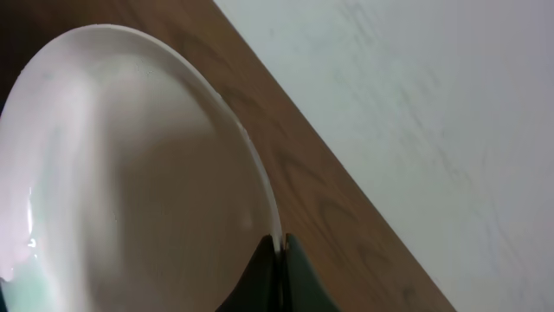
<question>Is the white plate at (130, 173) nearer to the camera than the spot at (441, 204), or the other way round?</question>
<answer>The white plate at (130, 173)</answer>
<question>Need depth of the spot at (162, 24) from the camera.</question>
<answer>32.0 cm</answer>
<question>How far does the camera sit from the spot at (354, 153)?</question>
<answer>44.7 cm</answer>
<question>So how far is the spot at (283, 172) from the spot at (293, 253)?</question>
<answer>29.7 cm</answer>
